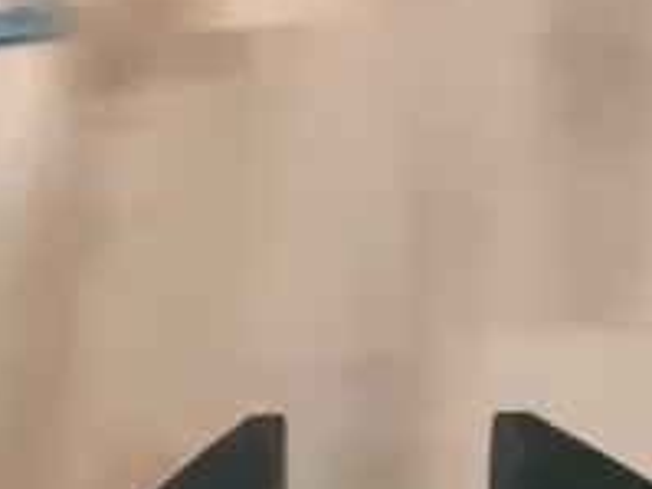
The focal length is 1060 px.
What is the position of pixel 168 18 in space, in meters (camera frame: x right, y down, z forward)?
(-0.055, -0.078, 0.369)

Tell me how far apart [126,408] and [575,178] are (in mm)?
143

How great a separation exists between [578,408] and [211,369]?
10.2cm

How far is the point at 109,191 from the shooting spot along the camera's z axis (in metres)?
0.341

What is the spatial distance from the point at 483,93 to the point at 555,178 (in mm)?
37

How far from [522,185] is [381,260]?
0.148 ft

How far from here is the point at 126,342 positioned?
313 mm

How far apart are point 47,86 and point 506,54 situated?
15.8 centimetres

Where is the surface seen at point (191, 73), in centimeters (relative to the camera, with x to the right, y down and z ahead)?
(-4.5, -5.7, 35.4)

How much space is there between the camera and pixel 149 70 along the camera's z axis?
36.1cm

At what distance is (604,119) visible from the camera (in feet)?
1.003

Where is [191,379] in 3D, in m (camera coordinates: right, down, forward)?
(-0.039, 0.038, 0.301)

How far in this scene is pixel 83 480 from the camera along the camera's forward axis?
29.5cm

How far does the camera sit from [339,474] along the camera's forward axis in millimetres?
277

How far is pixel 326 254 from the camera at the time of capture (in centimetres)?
30.9

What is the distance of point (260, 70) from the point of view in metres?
0.347

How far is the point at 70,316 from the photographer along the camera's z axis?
1.058ft
